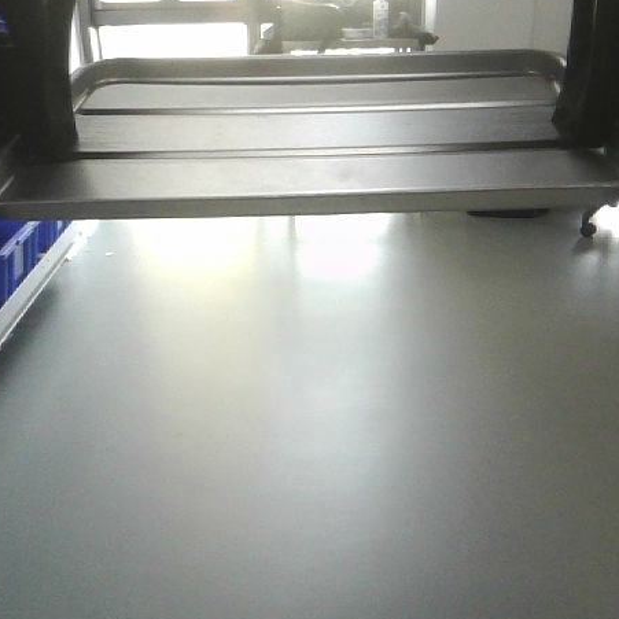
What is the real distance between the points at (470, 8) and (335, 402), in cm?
233.4
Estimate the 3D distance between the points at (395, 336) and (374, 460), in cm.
57.5
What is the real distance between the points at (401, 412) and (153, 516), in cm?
66.6
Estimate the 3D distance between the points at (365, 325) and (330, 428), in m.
0.597
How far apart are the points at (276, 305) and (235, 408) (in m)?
0.607
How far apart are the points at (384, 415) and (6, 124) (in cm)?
149.3
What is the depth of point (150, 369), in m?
1.938
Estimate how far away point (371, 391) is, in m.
1.794
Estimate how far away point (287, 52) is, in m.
0.337
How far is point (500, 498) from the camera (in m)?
1.394
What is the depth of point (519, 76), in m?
0.334
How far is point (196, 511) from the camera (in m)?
1.383
